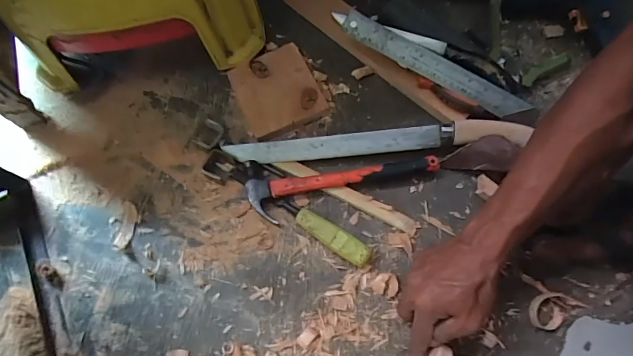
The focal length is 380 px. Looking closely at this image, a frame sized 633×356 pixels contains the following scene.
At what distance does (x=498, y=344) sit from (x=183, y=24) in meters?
0.575

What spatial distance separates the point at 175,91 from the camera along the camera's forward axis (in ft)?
1.955

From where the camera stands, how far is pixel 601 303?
472mm

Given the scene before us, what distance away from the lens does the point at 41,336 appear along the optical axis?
0.464 m

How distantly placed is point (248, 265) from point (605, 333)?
0.445 metres

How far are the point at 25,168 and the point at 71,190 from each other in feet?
0.274

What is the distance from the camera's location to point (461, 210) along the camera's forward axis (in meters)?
0.516

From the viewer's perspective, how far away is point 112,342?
0.469m

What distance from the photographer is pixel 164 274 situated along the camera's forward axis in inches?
19.60

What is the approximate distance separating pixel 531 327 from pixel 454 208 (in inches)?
6.66

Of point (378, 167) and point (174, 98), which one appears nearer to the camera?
point (378, 167)

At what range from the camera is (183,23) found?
1.661ft

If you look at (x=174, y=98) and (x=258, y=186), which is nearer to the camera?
(x=258, y=186)

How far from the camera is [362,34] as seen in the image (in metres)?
0.548

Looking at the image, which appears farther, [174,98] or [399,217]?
[174,98]

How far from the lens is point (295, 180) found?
1.674ft

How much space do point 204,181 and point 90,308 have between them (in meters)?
0.215

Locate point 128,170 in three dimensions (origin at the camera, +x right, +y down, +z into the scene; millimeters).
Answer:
(-275, -10, 550)

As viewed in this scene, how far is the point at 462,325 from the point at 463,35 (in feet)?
1.531

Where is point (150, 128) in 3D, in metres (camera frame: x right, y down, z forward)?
(-0.254, -0.075, 0.576)

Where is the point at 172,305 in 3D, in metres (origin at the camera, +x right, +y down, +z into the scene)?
(-0.186, 0.163, 0.484)
